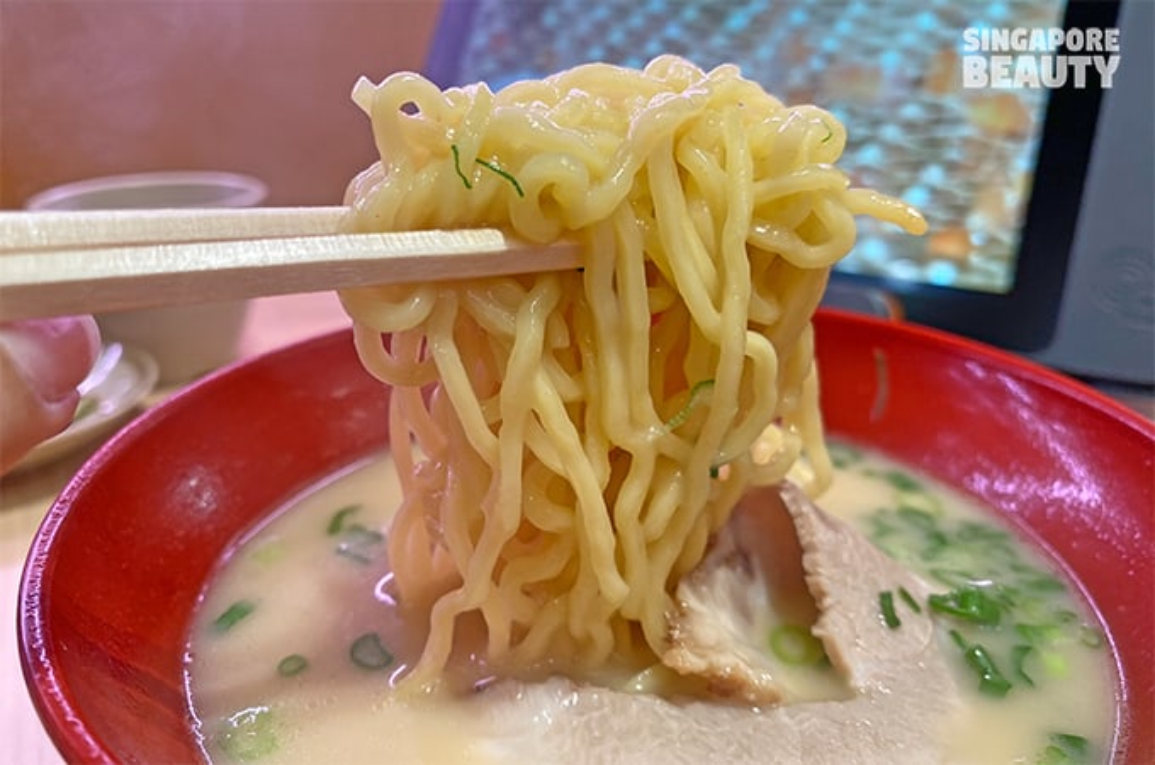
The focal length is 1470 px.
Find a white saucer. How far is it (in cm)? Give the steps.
Location: (101, 402)
Edge pixels: (22, 470), (146, 354)
Span in pixels = sqrt((146 - 22)**2 + (470 - 354)**2) = 170 px
True span ~ 4.5 cm
Distance = focal length * true span / span in pixels = 1470 * 4.5 / 170 = 38.9 cm
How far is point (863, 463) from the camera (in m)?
0.388
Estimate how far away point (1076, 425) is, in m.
0.346
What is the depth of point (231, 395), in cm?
35.4
